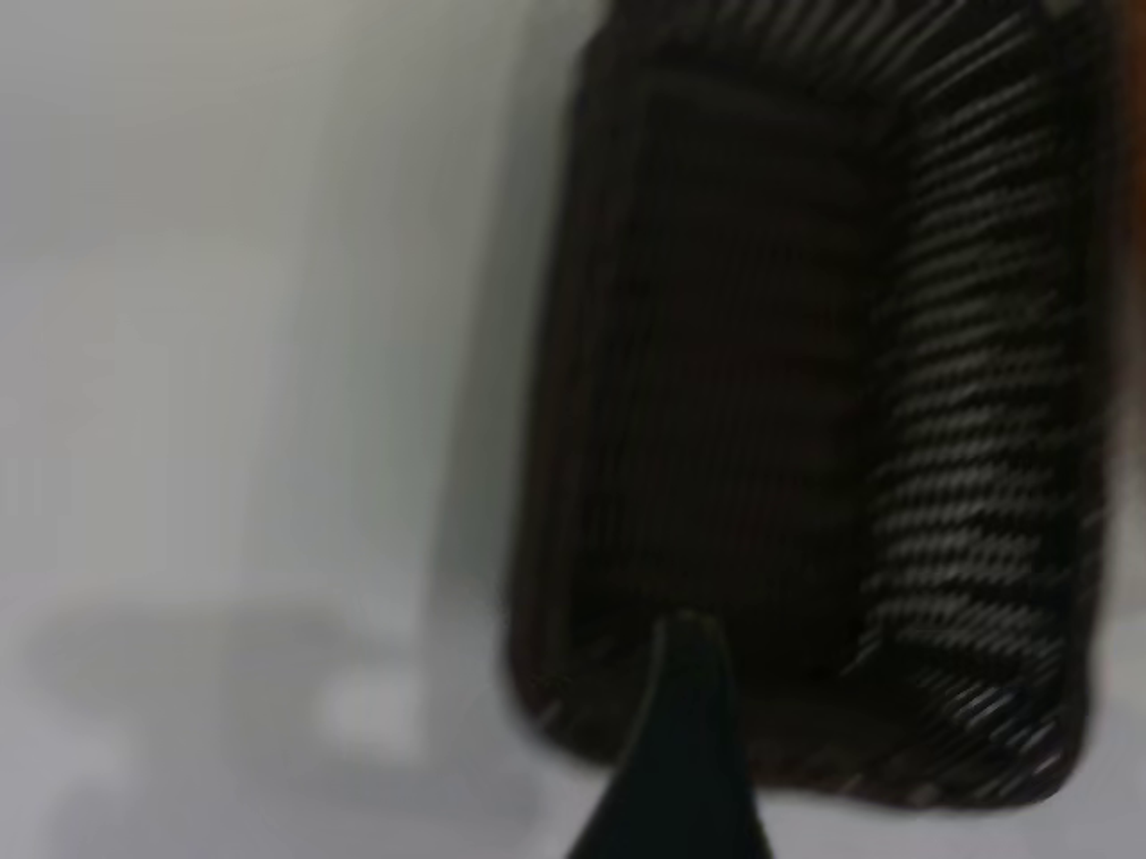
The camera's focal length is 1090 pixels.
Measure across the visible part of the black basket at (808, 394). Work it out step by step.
Physical size: about 19.0 cm
Opposite edges: (532, 379), (1110, 410)
Size in pixels = sqrt((1110 - 532)^2 + (410 - 379)^2) = 579 px
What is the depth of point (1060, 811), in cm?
44.5
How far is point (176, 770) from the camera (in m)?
0.36
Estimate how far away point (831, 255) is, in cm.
44.9
